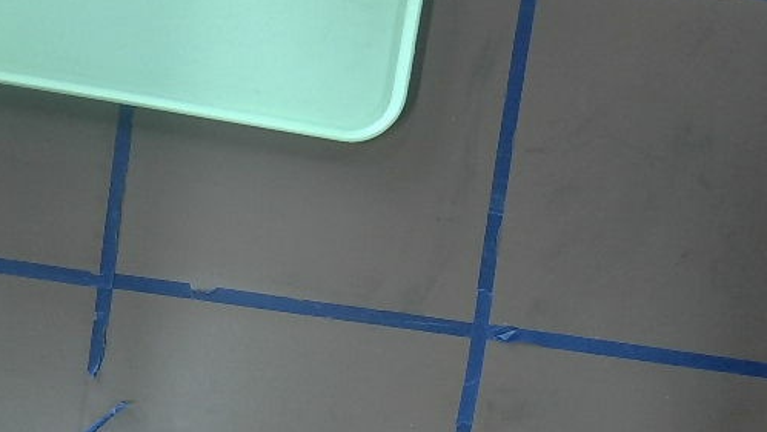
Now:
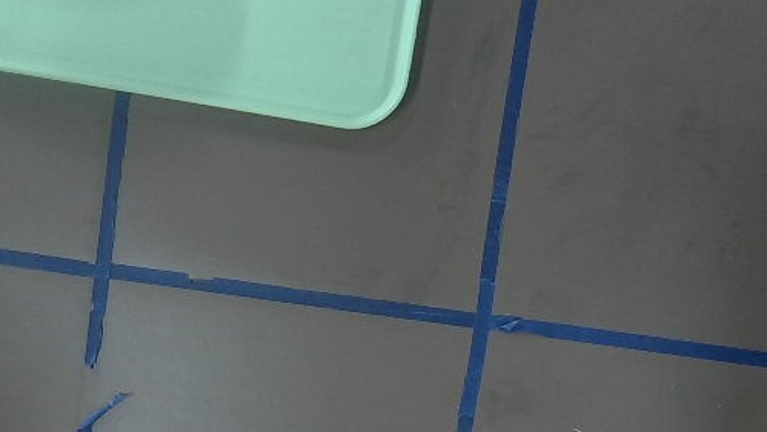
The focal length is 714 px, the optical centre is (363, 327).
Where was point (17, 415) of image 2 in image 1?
[21, 423]
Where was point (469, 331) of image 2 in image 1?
[467, 340]
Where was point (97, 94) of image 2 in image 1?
[101, 107]
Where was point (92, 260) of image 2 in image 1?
[95, 270]
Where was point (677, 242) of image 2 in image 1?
[671, 253]
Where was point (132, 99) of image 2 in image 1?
[136, 112]
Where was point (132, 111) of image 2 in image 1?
[136, 124]
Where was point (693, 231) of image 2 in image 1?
[687, 242]
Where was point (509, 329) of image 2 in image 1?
[506, 339]
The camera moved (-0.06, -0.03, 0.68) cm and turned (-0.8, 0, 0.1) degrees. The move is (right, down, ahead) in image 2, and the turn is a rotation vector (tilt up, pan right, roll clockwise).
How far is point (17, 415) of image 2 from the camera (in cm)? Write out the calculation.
Match in image 1: (21, 423)
Lens distortion: small
Without the rotation = (21, 423) rotated by (0.8, 0, -0.1) degrees = (22, 413)
Parallax in x = 22 - 17 = 5 px, too small to triangulate
Depth: about 46.1 cm
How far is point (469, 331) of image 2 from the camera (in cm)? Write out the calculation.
Match in image 1: (467, 340)
Lens distortion: small
Without the rotation = (467, 340) rotated by (0.8, 0, -0.1) degrees = (467, 330)
Parallax in x = 467 - 469 = -2 px, too small to triangulate
Depth: about 45.7 cm
